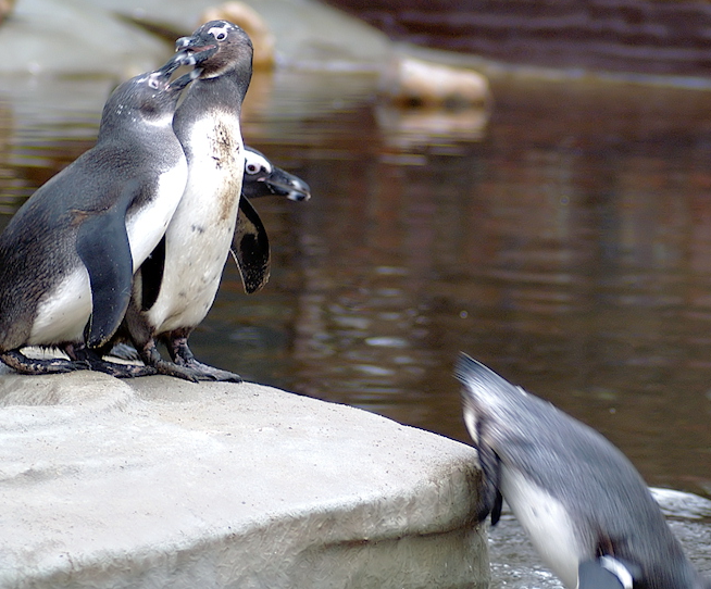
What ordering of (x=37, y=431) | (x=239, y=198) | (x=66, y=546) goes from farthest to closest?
1. (x=239, y=198)
2. (x=37, y=431)
3. (x=66, y=546)

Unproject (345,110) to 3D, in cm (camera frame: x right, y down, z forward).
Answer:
(-8, -140, 2209)

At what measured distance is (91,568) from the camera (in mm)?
3590

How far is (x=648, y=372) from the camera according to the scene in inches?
315

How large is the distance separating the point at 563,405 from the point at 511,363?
0.85 m

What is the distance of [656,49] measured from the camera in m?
31.1

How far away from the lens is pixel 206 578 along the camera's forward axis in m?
3.83

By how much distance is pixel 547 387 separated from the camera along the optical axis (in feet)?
24.9

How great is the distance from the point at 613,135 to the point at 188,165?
15.1 metres

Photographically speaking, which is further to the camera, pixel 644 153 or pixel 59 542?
pixel 644 153

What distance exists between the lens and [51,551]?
11.7 ft

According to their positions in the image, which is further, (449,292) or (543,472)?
(449,292)

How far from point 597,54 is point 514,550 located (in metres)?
26.1

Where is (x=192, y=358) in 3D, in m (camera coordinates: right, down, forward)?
(-0.32, 0.12, 5.67)

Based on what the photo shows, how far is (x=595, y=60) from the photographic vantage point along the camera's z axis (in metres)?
31.4

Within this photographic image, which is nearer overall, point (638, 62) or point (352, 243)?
point (352, 243)

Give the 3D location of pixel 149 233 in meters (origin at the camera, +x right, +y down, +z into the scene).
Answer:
(-0.35, -0.10, 4.98)

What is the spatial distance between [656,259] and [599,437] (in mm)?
6840

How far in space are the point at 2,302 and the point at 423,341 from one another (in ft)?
11.8

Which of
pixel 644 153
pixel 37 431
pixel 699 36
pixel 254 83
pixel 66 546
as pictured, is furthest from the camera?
pixel 699 36

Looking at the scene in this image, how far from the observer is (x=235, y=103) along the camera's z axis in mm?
5307

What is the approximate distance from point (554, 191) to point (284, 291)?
5.24 meters

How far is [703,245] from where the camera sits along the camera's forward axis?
12.2 meters
